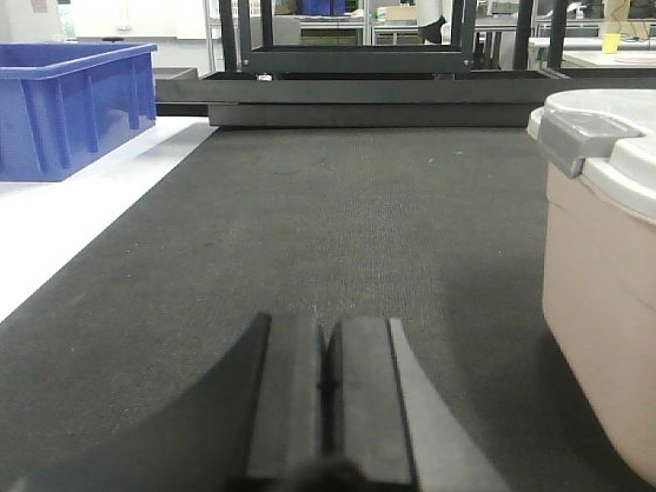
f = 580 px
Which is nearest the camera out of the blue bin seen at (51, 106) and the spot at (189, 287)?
spot at (189, 287)
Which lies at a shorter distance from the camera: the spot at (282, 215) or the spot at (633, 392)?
spot at (633, 392)
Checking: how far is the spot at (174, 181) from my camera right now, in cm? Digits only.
79.3
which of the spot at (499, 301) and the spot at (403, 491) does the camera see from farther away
spot at (499, 301)
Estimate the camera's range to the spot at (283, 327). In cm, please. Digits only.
10.6
